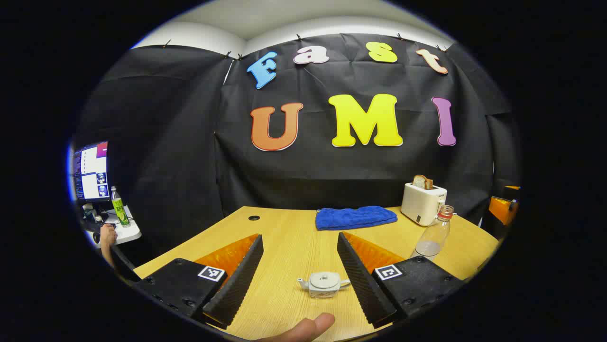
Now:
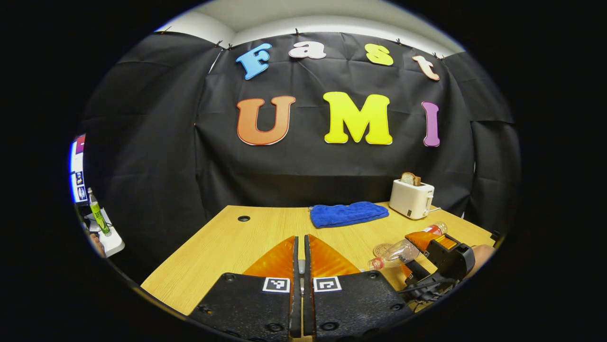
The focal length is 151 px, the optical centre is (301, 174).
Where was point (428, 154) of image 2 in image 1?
[444, 154]
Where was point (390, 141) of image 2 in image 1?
[400, 142]
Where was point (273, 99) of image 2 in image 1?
[282, 107]
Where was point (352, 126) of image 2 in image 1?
[359, 128]
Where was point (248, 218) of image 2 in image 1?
[258, 218]
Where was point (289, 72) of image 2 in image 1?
[295, 79]
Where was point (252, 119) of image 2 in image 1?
[264, 127]
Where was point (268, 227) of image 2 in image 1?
[274, 227]
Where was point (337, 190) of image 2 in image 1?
[346, 193]
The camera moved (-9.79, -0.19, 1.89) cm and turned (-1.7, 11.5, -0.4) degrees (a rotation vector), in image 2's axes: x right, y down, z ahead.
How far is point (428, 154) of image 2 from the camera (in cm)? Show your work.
In image 1: (444, 154)
Lens distortion: too large to triangulate
Depth: about 60.6 cm
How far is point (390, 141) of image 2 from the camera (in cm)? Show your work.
In image 1: (400, 142)
Lens distortion: too large to triangulate
Depth: about 63.3 cm
